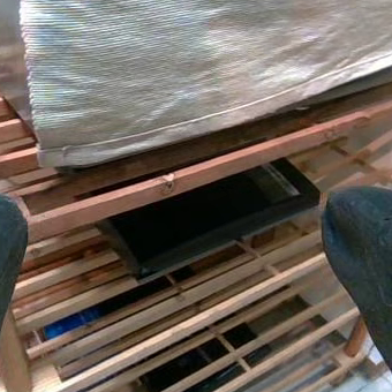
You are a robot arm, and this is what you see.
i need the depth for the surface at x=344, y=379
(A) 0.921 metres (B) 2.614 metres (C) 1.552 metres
(A)
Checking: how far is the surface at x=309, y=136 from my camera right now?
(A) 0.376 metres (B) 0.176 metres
(A)
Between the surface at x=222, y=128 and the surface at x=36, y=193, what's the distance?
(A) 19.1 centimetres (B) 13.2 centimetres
(B)
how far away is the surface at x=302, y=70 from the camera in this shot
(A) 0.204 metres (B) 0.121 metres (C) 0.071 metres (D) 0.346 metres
(D)
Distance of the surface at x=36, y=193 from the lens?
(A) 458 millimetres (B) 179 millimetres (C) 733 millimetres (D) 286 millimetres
(D)
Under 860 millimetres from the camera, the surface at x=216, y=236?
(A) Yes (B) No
(A)
